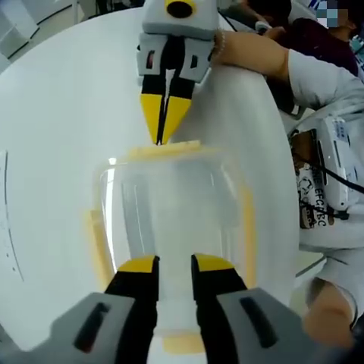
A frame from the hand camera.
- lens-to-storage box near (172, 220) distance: 20.3 cm
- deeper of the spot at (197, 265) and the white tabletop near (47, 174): the white tabletop near (47, 174)
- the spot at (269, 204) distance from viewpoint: 21.6 cm
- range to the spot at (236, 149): 22.0 cm
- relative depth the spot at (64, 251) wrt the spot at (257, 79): -5.7 cm
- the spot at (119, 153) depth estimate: 20.6 cm
